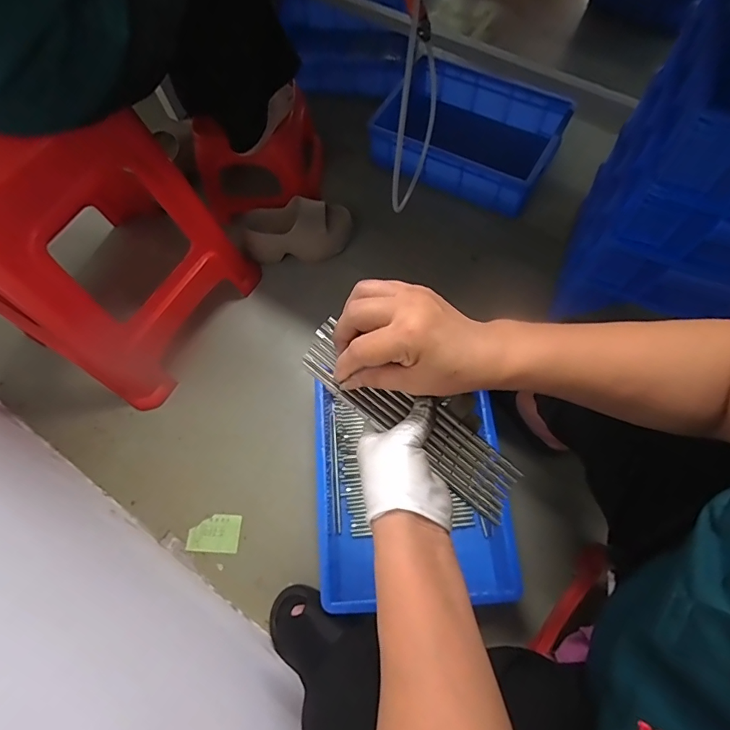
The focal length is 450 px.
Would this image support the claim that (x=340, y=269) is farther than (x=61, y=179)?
Yes

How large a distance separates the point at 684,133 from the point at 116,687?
2.572 ft

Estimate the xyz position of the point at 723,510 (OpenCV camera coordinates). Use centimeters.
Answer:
(21.3, 8.6, 26.5)

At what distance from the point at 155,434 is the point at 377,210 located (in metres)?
0.671

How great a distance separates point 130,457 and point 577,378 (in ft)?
2.677

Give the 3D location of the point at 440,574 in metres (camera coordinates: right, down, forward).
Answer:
(0.052, 0.144, 0.306)

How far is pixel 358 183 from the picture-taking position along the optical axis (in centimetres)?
104.7

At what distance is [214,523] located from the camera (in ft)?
2.646

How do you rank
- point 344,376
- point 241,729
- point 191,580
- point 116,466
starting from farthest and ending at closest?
point 116,466, point 191,580, point 241,729, point 344,376

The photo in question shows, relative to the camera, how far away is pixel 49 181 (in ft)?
1.907

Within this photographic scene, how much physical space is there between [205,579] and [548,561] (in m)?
0.593

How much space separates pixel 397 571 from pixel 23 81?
618 mm

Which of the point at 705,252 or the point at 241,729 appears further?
the point at 705,252

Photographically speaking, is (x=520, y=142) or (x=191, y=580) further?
(x=520, y=142)

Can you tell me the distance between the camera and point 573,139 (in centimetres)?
123.2

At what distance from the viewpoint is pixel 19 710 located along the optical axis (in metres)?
0.308

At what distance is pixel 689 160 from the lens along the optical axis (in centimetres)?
50.5

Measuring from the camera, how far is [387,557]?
0.302 m

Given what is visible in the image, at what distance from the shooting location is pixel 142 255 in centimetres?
102.9

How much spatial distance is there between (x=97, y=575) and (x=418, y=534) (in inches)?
18.38

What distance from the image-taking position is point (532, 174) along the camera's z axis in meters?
0.961

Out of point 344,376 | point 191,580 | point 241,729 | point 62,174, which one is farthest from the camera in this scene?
point 191,580

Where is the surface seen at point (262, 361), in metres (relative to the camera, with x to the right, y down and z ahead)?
(-0.216, -0.007, 0.935)
